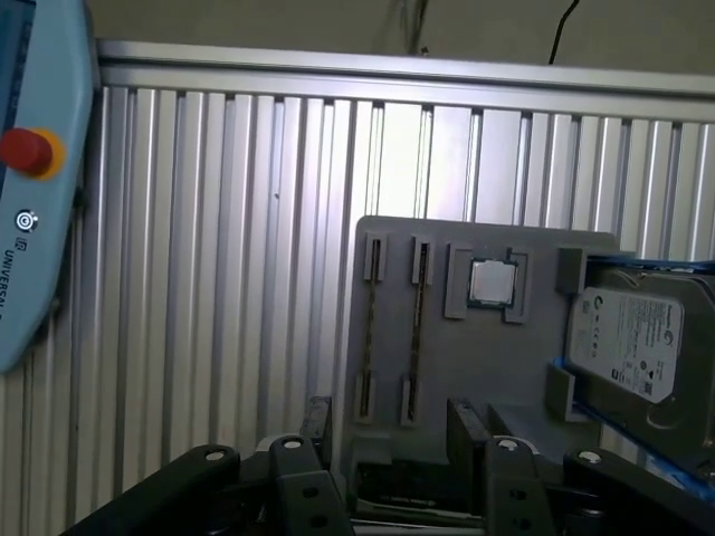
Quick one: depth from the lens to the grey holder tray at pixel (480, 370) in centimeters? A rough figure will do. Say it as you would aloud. Thirty-five centimetres
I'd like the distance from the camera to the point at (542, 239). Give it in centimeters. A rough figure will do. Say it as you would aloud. Thirty-four centimetres
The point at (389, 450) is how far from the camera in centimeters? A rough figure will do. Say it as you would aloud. Thirty-four centimetres
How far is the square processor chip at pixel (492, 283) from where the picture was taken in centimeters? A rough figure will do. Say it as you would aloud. Thirty-four centimetres
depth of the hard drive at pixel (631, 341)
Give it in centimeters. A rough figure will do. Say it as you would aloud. Twenty-six centimetres
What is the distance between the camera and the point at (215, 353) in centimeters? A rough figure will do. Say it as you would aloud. Thirty-six centimetres
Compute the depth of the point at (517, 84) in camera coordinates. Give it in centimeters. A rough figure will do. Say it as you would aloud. Thirty-five centimetres
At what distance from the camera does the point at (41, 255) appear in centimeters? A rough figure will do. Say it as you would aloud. Thirty-two centimetres
